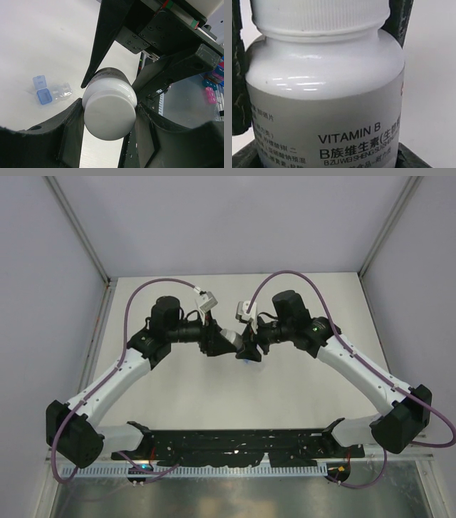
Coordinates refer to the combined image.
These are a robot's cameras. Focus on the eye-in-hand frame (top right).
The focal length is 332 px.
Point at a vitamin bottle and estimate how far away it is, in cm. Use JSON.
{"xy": [324, 74], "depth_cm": 8.4}
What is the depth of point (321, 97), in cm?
8.5
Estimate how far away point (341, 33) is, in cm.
8.2
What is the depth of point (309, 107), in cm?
8.6
